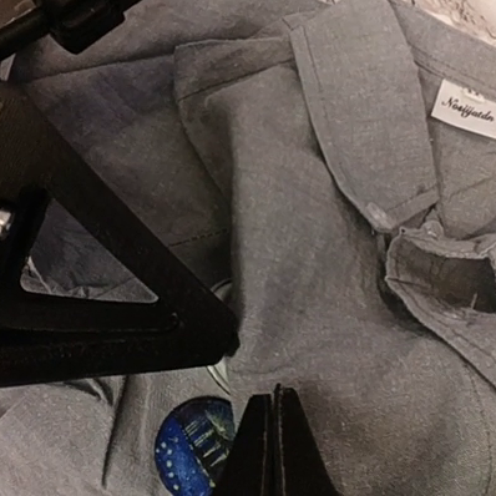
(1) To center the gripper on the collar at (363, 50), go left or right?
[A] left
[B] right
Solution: B
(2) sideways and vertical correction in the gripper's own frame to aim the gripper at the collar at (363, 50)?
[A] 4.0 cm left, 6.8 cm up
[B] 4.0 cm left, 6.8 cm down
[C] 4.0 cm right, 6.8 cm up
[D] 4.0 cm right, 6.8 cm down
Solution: C
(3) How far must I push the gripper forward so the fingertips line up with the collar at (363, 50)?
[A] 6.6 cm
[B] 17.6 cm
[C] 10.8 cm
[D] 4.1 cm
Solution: C
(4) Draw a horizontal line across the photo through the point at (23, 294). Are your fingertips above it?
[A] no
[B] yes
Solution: A
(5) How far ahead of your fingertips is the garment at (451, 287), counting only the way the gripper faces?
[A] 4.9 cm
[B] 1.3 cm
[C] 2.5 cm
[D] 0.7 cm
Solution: A
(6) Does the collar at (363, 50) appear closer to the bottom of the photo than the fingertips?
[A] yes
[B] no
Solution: B
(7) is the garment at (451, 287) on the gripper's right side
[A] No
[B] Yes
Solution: B
